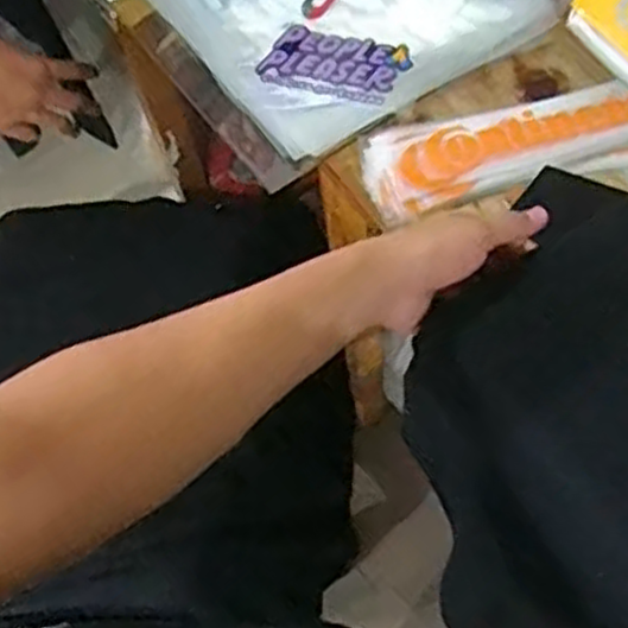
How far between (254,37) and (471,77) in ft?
0.678

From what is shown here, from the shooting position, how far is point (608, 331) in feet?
2.180

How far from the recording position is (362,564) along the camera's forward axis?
138.0 centimetres

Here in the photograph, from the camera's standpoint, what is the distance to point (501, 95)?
80.1 centimetres

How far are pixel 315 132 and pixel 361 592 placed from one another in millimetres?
833

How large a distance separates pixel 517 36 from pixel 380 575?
34.24 inches

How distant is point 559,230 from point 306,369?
28.1cm

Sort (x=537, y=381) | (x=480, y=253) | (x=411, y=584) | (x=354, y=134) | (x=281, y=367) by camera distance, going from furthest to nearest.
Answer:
(x=411, y=584), (x=354, y=134), (x=537, y=381), (x=480, y=253), (x=281, y=367)

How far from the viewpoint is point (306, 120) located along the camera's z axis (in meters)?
0.775

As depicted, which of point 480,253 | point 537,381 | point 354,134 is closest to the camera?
point 480,253

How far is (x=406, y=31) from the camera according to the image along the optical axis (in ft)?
2.653

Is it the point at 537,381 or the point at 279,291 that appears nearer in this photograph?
the point at 279,291

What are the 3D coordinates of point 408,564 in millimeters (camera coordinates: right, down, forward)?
(145, 379, 1365)

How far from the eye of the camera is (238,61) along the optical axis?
812 mm

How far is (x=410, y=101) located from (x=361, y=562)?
2.692 ft

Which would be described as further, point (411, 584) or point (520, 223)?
point (411, 584)

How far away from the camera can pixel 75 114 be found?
99.7 centimetres

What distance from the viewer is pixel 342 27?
0.825 meters

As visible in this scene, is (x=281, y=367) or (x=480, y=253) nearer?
(x=281, y=367)

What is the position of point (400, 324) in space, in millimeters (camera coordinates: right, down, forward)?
(53, 6, 539)

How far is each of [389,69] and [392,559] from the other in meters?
0.830

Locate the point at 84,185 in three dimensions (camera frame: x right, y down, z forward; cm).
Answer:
(-46.9, -26.3, 181.8)

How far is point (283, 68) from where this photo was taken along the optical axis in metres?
0.806
